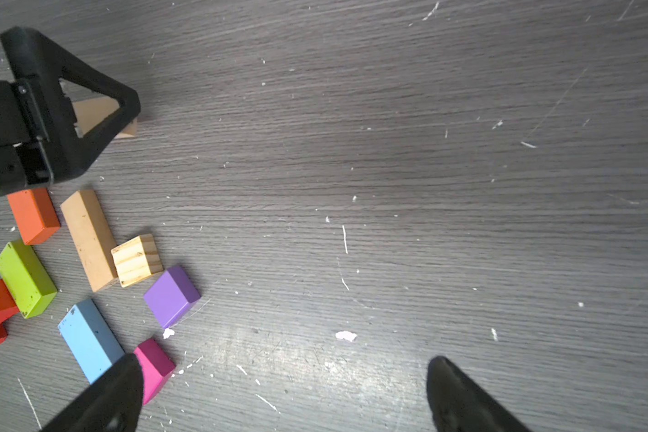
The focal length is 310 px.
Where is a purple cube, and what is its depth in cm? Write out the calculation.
Pixel: (170, 298)
Opposite edges: (151, 309), (191, 282)
Size in pixels = sqrt((191 - 151)^2 + (309 - 282)^2) = 48 px
True size ≈ 3.3 cm
Distance from the camera = focal length * true size / size in pixels = 310 * 3.3 / 48 = 21.3 cm
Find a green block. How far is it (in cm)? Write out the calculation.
Pixel: (26, 279)
Opposite edges: (7, 244), (44, 310)
Size in pixels = sqrt((44 - 7)^2 + (310 - 244)^2) = 76 px
True size ≈ 6.5 cm
Distance from the camera = focal length * true size / size in pixels = 310 * 6.5 / 76 = 26.5 cm
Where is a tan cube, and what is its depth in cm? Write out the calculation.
Pixel: (136, 258)
Opposite edges: (116, 267), (157, 253)
Size in pixels = sqrt((157 - 116)^2 + (267 - 253)^2) = 43 px
True size ≈ 3.2 cm
Distance from the camera = focal length * true size / size in pixels = 310 * 3.2 / 43 = 23.1 cm
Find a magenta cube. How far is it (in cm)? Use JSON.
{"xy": [158, 367], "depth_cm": 22.3}
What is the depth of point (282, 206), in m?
0.21
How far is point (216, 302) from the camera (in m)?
0.22
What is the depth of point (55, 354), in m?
0.28
